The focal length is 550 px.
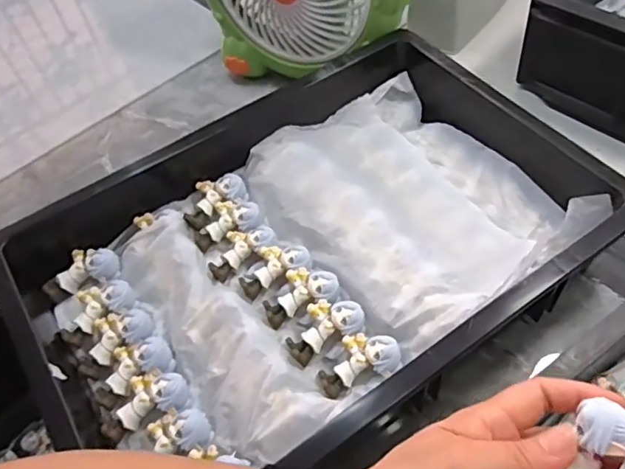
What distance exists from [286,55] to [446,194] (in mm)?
268

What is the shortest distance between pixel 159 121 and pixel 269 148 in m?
0.221

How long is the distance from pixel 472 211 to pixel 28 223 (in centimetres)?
38.7

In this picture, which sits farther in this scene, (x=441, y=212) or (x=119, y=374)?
(x=441, y=212)

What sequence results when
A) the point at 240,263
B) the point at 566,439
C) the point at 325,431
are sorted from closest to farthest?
the point at 566,439
the point at 325,431
the point at 240,263

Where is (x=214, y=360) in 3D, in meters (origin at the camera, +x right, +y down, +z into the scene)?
(-0.075, 0.097, 0.423)

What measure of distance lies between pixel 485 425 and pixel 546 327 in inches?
9.20

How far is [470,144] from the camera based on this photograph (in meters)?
0.526

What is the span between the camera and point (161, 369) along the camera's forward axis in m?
0.425

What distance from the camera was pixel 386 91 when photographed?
1.862 ft

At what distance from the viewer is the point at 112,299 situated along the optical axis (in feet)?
1.505

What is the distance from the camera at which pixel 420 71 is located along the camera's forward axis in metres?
0.564

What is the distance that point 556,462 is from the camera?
9.03 inches

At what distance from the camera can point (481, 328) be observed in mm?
357

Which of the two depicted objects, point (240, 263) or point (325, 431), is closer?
point (325, 431)

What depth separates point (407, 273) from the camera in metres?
0.426

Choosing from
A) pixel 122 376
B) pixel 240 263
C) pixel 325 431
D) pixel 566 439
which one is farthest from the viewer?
pixel 240 263

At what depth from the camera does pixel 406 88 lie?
0.571 meters

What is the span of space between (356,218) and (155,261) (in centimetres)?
17.9

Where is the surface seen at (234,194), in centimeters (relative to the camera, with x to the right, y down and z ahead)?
(-7.1, -3.7, 51.1)

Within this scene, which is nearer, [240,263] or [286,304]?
[286,304]

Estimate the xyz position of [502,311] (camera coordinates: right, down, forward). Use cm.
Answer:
(12.9, 5.2, 36.1)

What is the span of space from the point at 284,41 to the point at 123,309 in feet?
1.160
